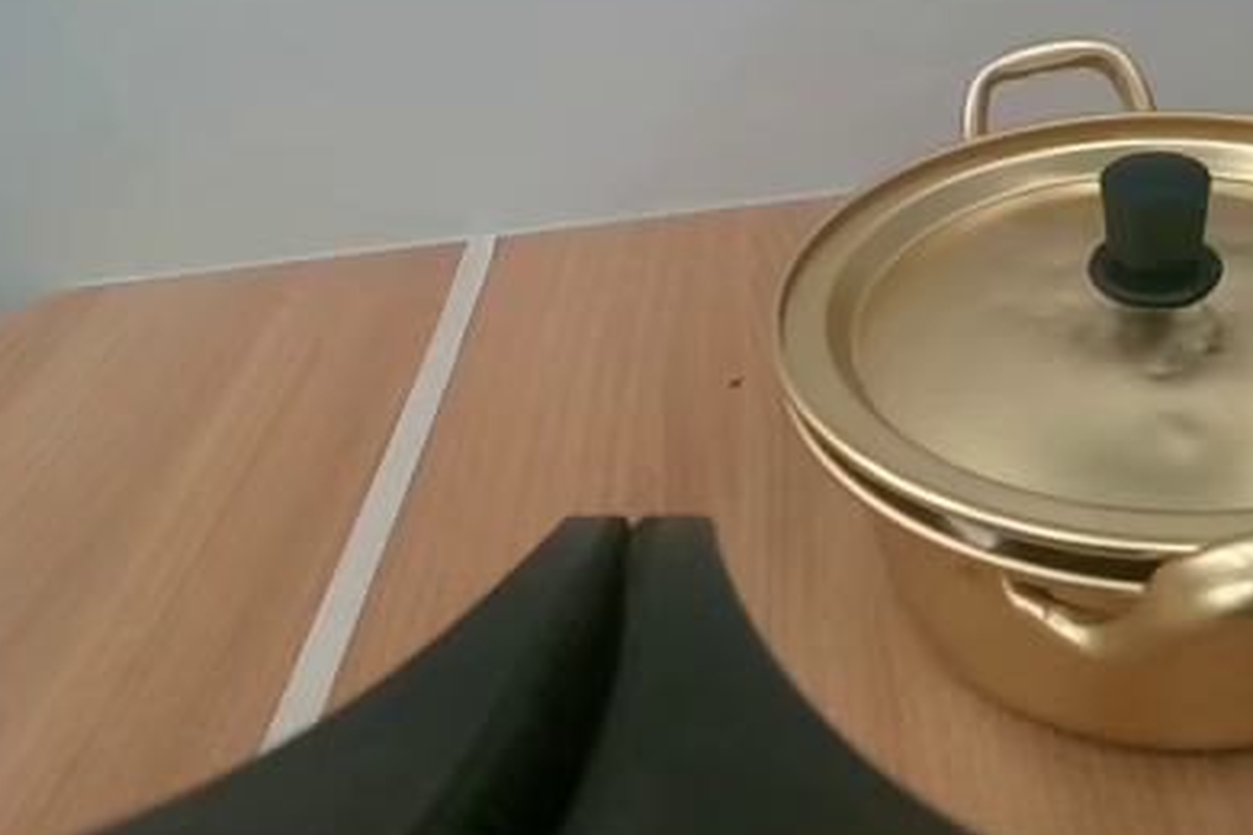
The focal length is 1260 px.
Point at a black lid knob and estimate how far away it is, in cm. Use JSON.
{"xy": [1148, 261], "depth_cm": 26.2}
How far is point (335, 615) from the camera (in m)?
0.327
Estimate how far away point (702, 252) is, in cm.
46.9
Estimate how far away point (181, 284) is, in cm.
50.5
